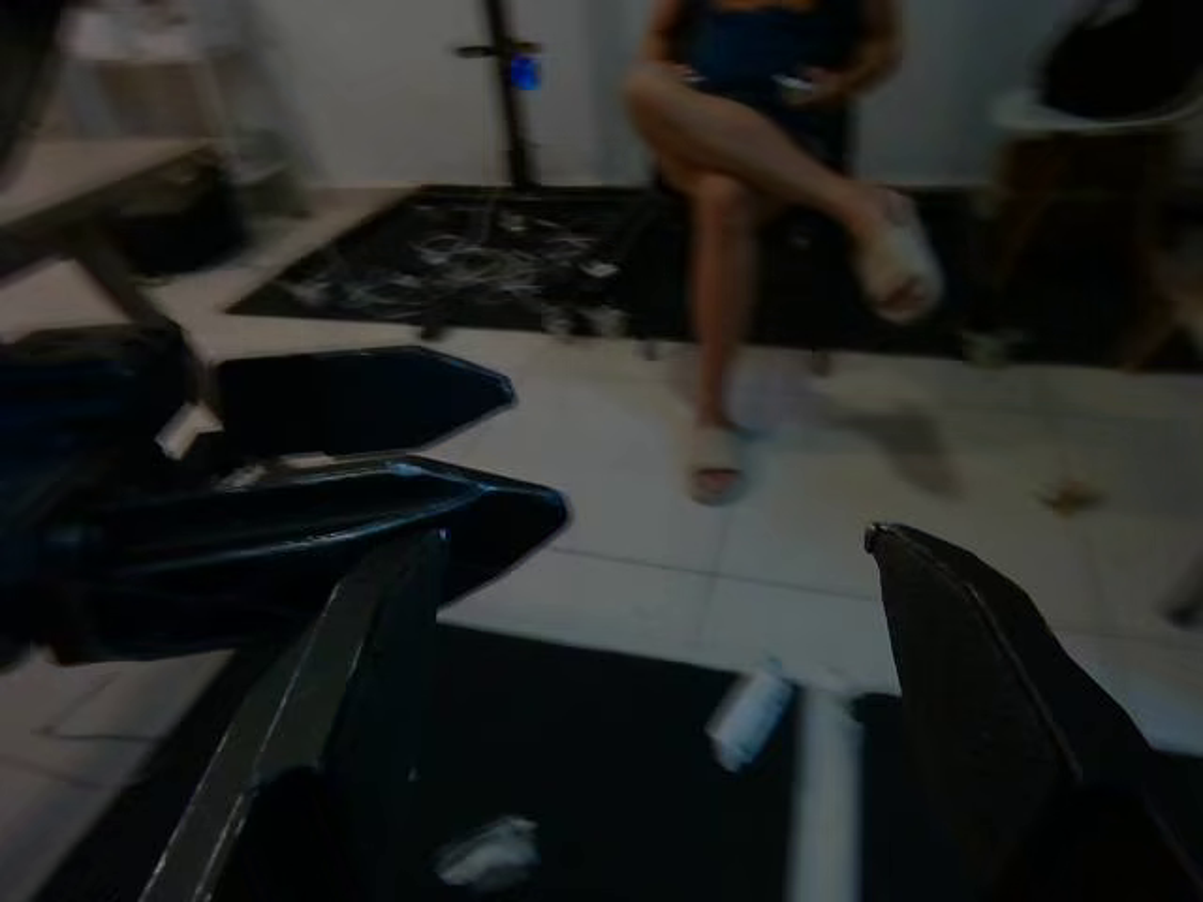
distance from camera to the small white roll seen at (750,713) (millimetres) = 952
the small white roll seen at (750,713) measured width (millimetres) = 72
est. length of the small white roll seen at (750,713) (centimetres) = 14
